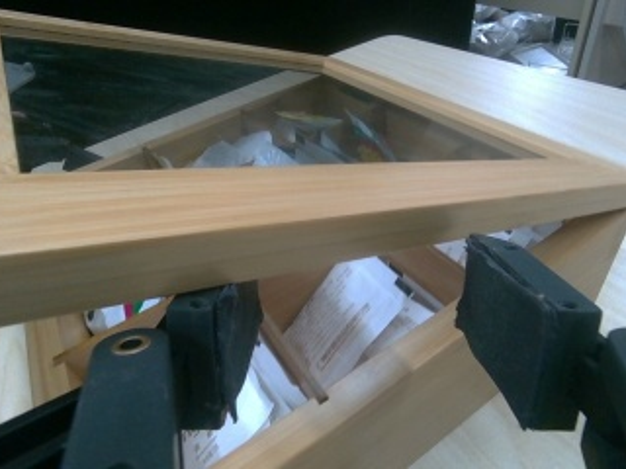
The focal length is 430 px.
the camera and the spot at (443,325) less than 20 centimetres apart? yes
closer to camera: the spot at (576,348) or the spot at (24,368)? the spot at (576,348)
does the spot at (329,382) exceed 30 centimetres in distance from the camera no
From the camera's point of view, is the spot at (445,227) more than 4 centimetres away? yes
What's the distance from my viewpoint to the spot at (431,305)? 18.3 centimetres
